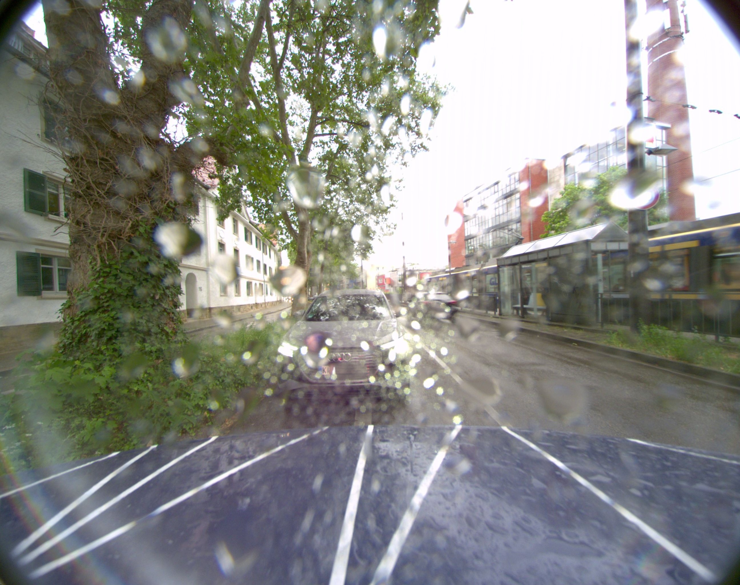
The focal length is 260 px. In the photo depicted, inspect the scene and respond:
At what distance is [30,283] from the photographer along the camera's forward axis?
9.12 m

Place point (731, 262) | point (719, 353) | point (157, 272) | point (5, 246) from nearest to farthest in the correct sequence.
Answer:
point (157, 272) → point (719, 353) → point (731, 262) → point (5, 246)

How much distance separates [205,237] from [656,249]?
24.8m

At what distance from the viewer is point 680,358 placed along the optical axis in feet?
15.1

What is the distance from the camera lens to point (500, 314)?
11717 mm

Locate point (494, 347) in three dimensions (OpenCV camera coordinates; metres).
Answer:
(3.41, 1.46, 7.24)

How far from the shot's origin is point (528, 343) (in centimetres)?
761

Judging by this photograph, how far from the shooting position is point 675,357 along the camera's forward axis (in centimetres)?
472

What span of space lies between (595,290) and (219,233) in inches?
964

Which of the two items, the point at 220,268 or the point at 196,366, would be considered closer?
the point at 196,366

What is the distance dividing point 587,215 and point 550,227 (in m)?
3.47

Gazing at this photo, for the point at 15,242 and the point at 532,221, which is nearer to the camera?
the point at 15,242

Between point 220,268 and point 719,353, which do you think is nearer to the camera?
point 719,353

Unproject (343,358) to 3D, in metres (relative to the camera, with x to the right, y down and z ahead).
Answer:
(-0.34, 0.76, 3.13)

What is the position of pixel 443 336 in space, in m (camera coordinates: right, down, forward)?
(2.58, 1.45, 9.25)

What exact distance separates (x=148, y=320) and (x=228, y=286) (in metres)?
22.4

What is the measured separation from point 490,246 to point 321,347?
137ft

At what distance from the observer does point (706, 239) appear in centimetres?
709

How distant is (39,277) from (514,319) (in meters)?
18.3

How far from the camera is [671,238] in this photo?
798 cm

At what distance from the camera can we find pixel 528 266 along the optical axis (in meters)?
11.9

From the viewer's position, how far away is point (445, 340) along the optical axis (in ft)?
28.2

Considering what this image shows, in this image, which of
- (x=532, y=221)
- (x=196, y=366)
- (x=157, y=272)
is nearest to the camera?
(x=157, y=272)
